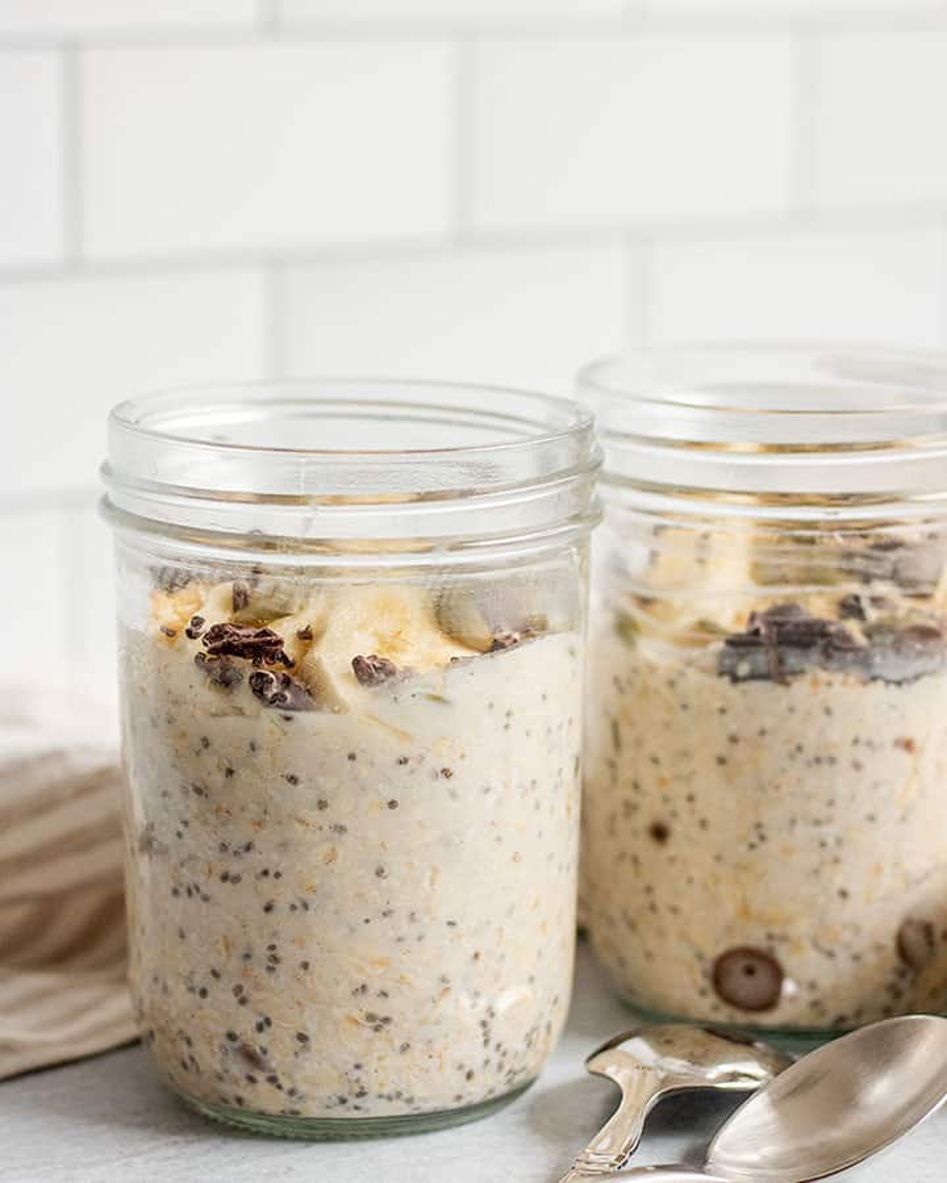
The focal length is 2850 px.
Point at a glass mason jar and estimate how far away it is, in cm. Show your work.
Pixel: (351, 744)
Opposite edges: (351, 387), (351, 1133)
Apparent size = 1133 − 387 = 746 px
Physical size ≈ 13.1 cm
Depth = focal length × physical size ÷ apparent size = 2850 × 13.1 ÷ 746 = 50.0 cm
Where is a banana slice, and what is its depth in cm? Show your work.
Pixel: (376, 638)
Opposite edges: (299, 672), (436, 617)
Apparent size = √((436 − 299)² + (672 − 617)²) = 148 px
Physical size ≈ 2.5 cm
Depth = focal length × physical size ÷ apparent size = 2850 × 2.5 ÷ 148 = 48.1 cm
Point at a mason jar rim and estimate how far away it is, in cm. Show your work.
Pixel: (354, 460)
Opposite edges: (109, 460), (599, 464)
Apparent size = √((599 − 109)² + (464 − 460)²) = 490 px
Physical size ≈ 8.6 cm
Depth = focal length × physical size ÷ apparent size = 2850 × 8.6 ÷ 490 = 50.0 cm
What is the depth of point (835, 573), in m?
0.532
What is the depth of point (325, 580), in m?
0.488
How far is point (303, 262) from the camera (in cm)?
70.5
